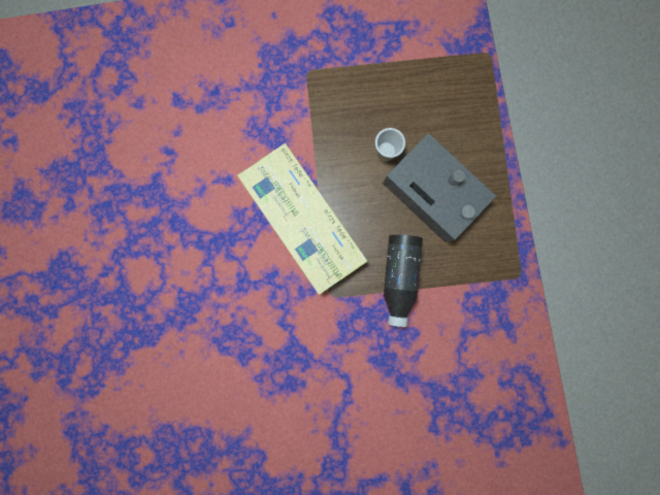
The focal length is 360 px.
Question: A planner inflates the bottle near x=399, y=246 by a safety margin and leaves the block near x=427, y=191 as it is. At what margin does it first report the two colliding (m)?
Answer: 0.028 m.

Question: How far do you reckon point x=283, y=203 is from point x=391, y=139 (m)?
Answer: 0.209 m.

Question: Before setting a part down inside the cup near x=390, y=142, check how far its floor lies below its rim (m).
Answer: 0.039 m.

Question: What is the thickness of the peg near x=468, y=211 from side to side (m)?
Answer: 0.020 m.

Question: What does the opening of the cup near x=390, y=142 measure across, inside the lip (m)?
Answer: 0.041 m.

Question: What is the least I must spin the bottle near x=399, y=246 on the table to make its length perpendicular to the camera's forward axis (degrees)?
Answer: 84 deg.

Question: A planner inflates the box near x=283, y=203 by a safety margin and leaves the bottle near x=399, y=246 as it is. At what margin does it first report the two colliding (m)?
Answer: 0.032 m.

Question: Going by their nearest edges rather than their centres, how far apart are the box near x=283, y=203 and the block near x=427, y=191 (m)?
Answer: 0.100 m.

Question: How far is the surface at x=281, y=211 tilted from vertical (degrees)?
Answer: 90 deg.

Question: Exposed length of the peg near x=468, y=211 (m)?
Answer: 0.012 m.

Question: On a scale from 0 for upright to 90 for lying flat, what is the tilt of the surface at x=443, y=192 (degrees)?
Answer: 90 deg.

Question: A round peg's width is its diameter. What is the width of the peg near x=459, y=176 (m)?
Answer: 0.018 m.

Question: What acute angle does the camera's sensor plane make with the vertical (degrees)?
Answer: 86 deg.

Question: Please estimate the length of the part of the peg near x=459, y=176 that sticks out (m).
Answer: 0.025 m.

